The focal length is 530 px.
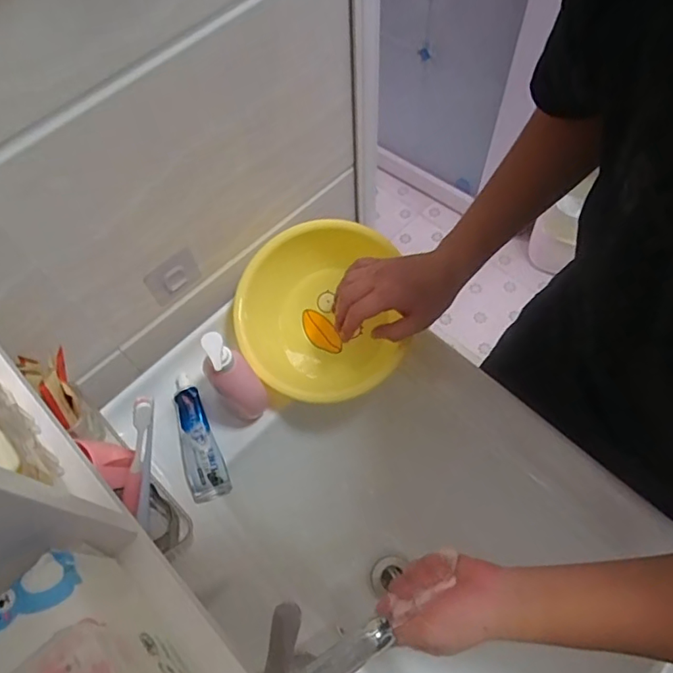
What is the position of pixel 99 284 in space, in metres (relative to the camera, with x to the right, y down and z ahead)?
(-0.263, -0.057, 0.585)

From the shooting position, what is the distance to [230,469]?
66.8 centimetres

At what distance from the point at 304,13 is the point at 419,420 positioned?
0.516m

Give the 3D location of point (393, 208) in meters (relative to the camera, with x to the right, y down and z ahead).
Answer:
(0.189, -0.420, 1.767)

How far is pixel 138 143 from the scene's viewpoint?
0.514 metres

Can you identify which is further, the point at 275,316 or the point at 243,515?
the point at 275,316

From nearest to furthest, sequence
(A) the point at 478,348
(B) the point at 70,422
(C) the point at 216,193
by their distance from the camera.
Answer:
1. (B) the point at 70,422
2. (C) the point at 216,193
3. (A) the point at 478,348

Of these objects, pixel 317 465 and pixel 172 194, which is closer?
pixel 172 194

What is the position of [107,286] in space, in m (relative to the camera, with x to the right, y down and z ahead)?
(-0.258, -0.056, 0.596)

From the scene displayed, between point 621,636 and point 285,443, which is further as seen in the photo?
point 285,443

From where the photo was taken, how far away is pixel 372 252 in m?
0.739

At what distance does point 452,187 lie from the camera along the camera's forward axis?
63.95 inches

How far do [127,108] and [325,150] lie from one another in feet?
0.953

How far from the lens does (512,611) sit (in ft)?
1.469

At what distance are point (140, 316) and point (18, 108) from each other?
291 millimetres

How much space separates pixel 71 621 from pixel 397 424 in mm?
588

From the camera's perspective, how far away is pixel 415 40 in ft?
4.361

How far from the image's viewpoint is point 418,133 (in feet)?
5.032

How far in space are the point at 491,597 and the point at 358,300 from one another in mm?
319

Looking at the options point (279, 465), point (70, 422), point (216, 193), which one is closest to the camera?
point (70, 422)

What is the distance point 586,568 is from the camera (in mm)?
447

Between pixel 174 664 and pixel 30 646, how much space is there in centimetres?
6.4

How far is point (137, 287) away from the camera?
0.629m
